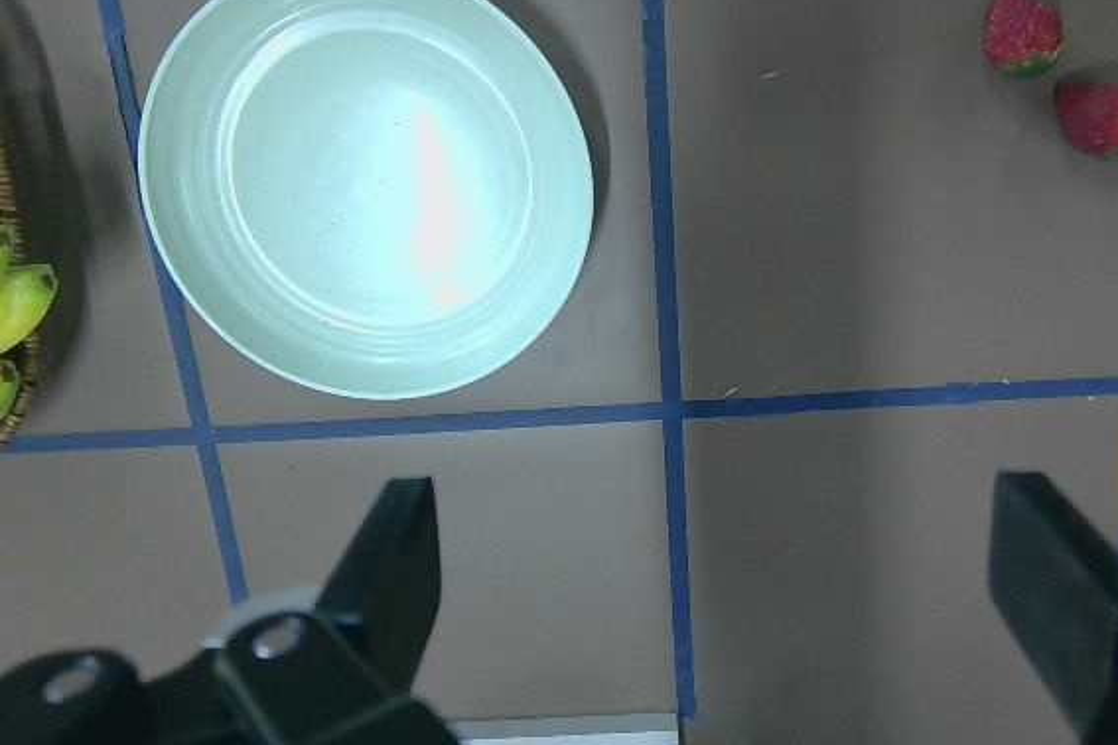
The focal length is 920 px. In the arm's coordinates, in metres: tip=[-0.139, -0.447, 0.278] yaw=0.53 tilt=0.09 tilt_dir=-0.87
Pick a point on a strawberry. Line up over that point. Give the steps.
Strawberry: at (1022, 40)
Where the gripper would land: (674, 175)
Offset right in the picture ≈ 0.144 m
Offset up in the picture ≈ 0.060 m
Picture right, in the arm's axes = (cos(yaw), sin(yaw)) = (cos(0.53), sin(0.53)) = (0.863, 0.506)
Picture up, in the arm's axes = (-sin(yaw), cos(yaw)) = (-0.506, 0.863)
Move = offset right × picture right + offset up × picture up = 0.144 × (0.863, 0.506) + 0.060 × (-0.506, 0.863) = (0.094, 0.125) m
Goal = tip + move = (-0.139, -0.447) + (0.094, 0.125) = (-0.045, -0.322) m
Distance to move = √(0.094² + 0.125²) = 0.156 m
Lined up already (within 0.02 m)? 0.156 ≥ 0.02, so no
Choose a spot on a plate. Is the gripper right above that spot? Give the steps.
Plate: at (365, 164)
Where the gripper would land: (674, 175)
Offset right in the picture ≈ -0.141 m
Offset up in the picture ≈ 0.010 m
Picture right, in the arm's axes = (cos(yaw), sin(yaw)) = (cos(0.53), sin(0.53)) = (0.863, 0.506)
Picture up, in the arm's axes = (-sin(yaw), cos(yaw)) = (-0.506, 0.863)
Move = offset right × picture right + offset up × picture up = -0.141 × (0.863, 0.506) + 0.010 × (-0.506, 0.863) = (-0.127, -0.063) m
Goal = tip + move = (-0.139, -0.447) + (-0.127, -0.063) = (-0.266, -0.510) m
Distance to move = √((-0.127)² + (-0.063)²) = 0.142 m
Lined up (within 0.02 m)? 0.142 ≥ 0.02, so no
